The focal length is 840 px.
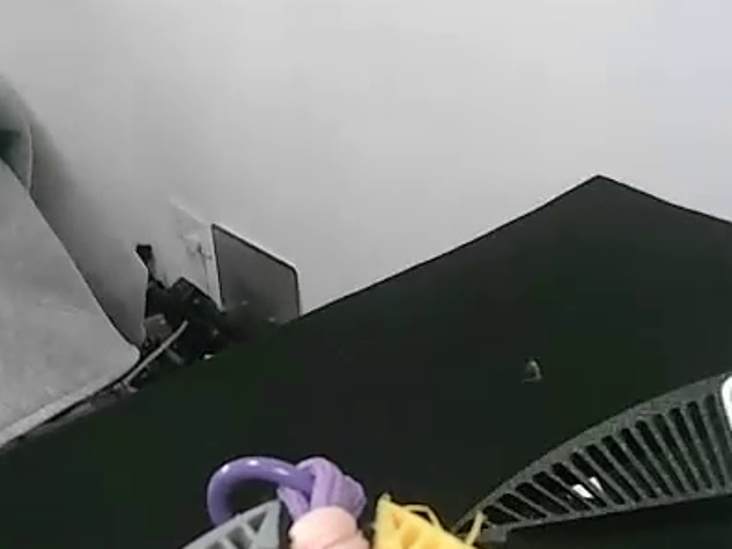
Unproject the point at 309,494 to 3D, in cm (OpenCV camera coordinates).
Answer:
(-0.8, 3.3, 12.4)

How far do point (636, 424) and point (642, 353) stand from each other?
0.419m

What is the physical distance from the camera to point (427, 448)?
0.520 meters

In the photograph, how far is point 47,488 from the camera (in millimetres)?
520

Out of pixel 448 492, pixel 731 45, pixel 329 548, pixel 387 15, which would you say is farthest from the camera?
pixel 387 15

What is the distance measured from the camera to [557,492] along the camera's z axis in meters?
0.193

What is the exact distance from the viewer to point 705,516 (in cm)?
18.0

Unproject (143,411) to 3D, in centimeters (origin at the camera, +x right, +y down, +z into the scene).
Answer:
(-15.3, 9.4, 57.2)

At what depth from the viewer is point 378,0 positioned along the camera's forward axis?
104.9 centimetres

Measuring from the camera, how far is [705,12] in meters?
0.738

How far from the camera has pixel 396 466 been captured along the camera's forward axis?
0.510 metres

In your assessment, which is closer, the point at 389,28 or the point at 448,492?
the point at 448,492

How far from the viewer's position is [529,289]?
2.162ft

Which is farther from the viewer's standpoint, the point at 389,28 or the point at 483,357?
the point at 389,28

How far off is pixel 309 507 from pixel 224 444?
1.411 feet

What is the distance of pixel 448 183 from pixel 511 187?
0.109 metres

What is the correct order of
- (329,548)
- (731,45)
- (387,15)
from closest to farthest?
(329,548) < (731,45) < (387,15)

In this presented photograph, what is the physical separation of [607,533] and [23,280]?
25.73 inches

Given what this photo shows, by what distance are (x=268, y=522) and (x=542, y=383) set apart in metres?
0.470

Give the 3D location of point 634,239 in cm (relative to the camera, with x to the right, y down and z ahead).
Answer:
(22.6, -2.9, 71.2)

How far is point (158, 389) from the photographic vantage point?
59.2cm

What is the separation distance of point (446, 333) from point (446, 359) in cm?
3.0

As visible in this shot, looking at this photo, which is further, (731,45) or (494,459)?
(731,45)
